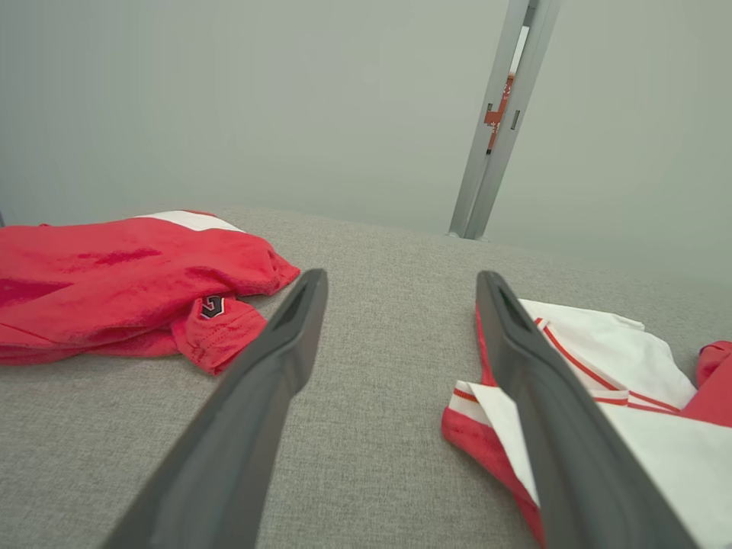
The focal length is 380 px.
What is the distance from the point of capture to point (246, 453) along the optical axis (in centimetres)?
6.5

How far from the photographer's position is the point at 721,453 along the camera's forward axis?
0.160 metres

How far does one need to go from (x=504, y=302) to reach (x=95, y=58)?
0.826 meters

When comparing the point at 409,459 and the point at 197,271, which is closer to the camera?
the point at 409,459

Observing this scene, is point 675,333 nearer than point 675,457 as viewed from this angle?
No

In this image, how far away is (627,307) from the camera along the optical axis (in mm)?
359

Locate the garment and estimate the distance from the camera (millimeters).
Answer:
(665,450), 167 millimeters

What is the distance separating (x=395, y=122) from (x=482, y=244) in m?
0.329

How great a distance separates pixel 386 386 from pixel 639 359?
0.193m

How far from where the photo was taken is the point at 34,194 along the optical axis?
76.4cm

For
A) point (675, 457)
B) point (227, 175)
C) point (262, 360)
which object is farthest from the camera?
point (227, 175)

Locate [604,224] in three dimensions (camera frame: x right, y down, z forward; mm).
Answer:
(493, -103, 733)

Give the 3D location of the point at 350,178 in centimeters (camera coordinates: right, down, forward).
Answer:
(-3.0, -18.6, 72.0)

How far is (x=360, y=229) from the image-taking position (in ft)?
1.438

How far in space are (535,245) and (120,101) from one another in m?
0.843

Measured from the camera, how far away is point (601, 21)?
1.824 feet

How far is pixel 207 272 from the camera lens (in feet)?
0.848

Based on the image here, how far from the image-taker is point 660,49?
0.567 metres
